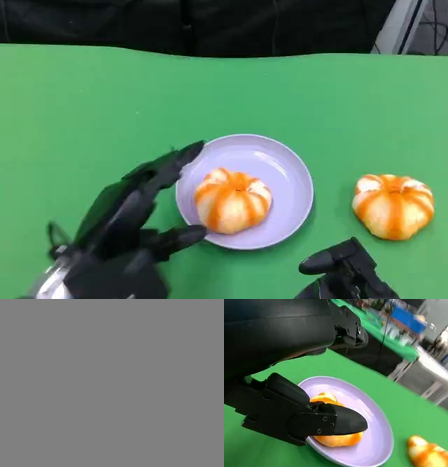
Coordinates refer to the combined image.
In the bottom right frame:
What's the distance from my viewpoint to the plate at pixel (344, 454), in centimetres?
I'd say 22.6 centimetres.
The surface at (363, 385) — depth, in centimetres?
It's 43.9 centimetres away.
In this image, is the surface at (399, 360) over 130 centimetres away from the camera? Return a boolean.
False
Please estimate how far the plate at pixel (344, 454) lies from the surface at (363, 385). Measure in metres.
Roughly 0.244 metres in a straight line.
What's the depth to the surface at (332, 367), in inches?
Estimated at 17.1 inches.
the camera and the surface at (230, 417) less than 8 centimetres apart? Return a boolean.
False
